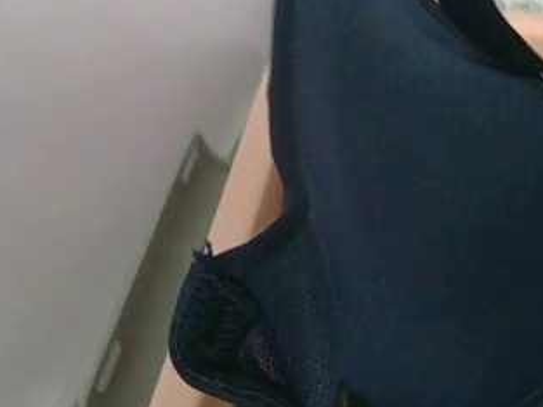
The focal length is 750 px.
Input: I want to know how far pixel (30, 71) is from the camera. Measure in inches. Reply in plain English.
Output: That's 11.8 inches.
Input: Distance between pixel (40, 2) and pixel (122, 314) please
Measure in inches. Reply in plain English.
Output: Just about 6.3 inches.
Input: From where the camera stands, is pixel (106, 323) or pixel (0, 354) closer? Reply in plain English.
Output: That's pixel (0, 354).
